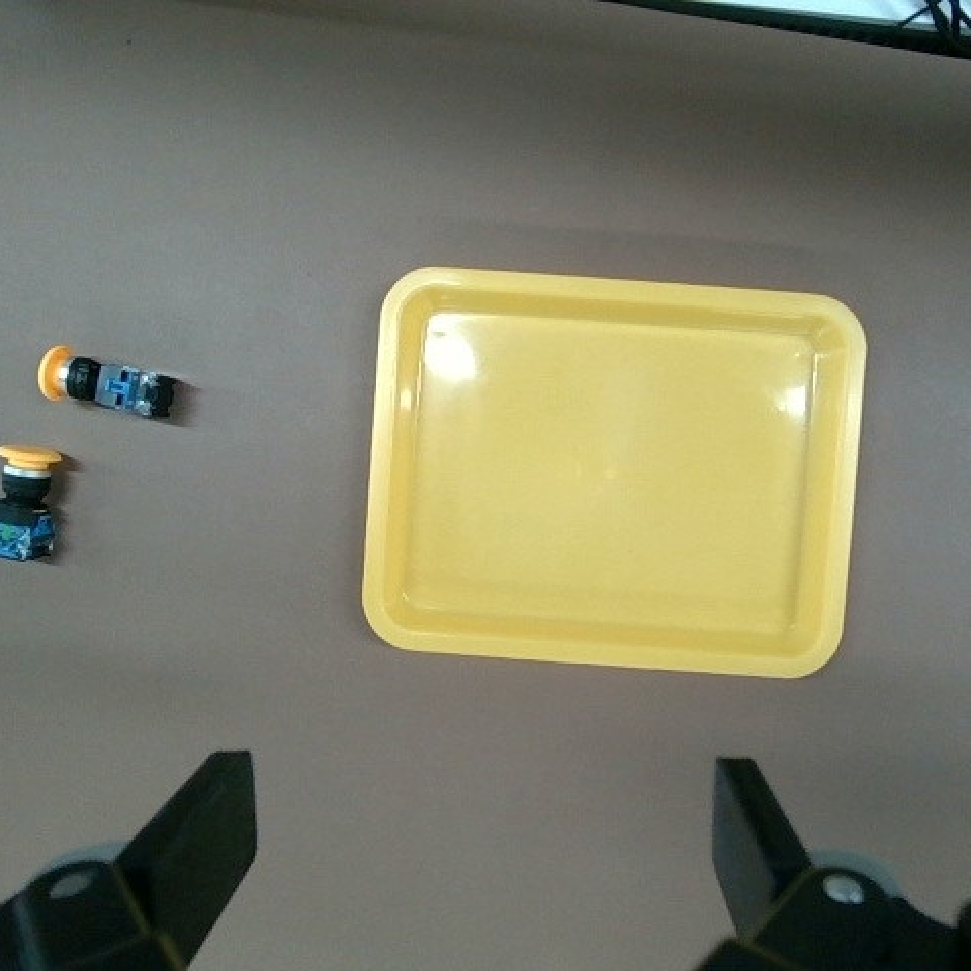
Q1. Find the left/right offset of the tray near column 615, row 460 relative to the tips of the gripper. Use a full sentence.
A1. The side offset from the fingertips to the tray works out to 2.6 inches right.

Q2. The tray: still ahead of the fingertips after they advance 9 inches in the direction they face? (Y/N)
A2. Y

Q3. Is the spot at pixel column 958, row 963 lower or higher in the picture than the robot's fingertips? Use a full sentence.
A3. The spot at pixel column 958, row 963 is lower in the picture.

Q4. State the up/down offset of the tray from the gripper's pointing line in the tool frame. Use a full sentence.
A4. Seen from the wrist camera, the tray sits off the gripper axis vertically, at 1.3 inches up.

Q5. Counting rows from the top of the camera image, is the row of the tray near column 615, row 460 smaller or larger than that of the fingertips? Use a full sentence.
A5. The row number is smaller for the tray near column 615, row 460.

